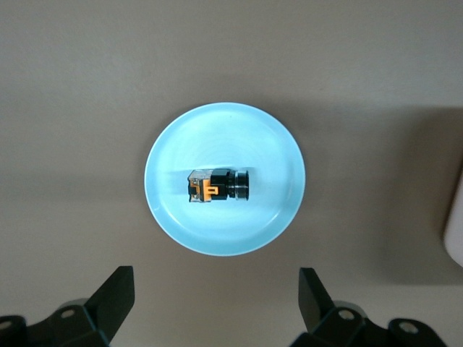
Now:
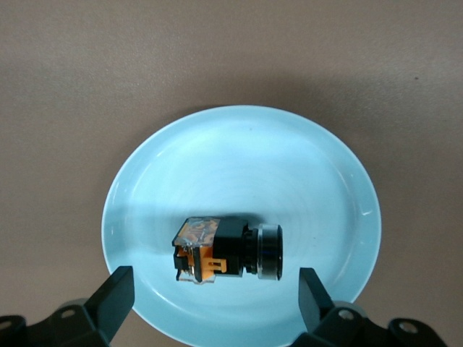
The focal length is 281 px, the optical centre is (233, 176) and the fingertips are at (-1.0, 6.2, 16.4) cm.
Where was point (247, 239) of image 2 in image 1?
[229, 178]
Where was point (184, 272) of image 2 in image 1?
[193, 196]
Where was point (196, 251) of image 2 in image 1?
[201, 182]
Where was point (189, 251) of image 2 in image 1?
[197, 183]
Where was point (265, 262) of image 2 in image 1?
[239, 189]
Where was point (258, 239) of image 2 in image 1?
[235, 178]
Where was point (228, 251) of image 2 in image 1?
[219, 182]
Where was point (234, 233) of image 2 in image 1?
[221, 173]
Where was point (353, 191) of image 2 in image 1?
[289, 154]
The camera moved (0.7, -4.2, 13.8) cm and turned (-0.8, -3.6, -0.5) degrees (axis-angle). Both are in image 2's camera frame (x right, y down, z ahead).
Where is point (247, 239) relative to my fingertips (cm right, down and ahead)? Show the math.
Match in image 1: (229, 178)
Lens distortion: small
Without the rotation = (229, 178) rotated by (0.8, 3.6, 0.5) degrees = (247, 174)
Parallax in y = 174 - 239 = -65 px
Pixels from centre = 174 - 176 = -2 px
Depth = (focal length * move down - pixels from centre * move ahead) / parallax = (281 * (-4.2) - (-2) * 13.8) / (-65) = (-1180.2 - (-27.6)) / (-65) = -1152.6 / (-65) = 17.7 cm
Right of the camera = (x - centre x) * depth / focal length = (247 - 233) * 17.7 / 281 = 0.9 cm
Down from the camera = (y - centre y) * depth / focal length = (239 - 176) * 17.7 / 281 = 4.0 cm
From the fingertips = (right, down, depth) - fingertips = (0.9, 4.0, 17.7) - (-1.0, 6.2, 16.4) = (1.9, -2.2, 1.3) cm
Between the fingers? no
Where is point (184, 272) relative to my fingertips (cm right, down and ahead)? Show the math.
Match in image 1: (193, 196)
Lens distortion: small
Without the rotation = (193, 196) rotated by (0.8, 3.6, 0.5) degrees = (211, 192)
Parallax in y = 192 - 272 = -80 px
Pixels from centre = 192 - 176 = 16 px
Depth = (focal length * move down - pixels from centre * move ahead) / parallax = (281 * (-4.2) - 16 * 13.8) / (-80) = (-1180.2 - 220.8) / (-80) = -1401 / (-80) = 17.5 cm
Right of the camera = (x - centre x) * depth / focal length = (184 - 233) * 17.5 / 281 = -3.1 cm
Down from the camera = (y - centre y) * depth / focal length = (272 - 176) * 17.5 / 281 = 6.0 cm
From the fingertips = (right, down, depth) - fingertips = (-3.1, 6.0, 17.5) - (-1.0, 6.2, 16.4) = (-2.1, -0.2, 1.1) cm
Between the fingers? maybe
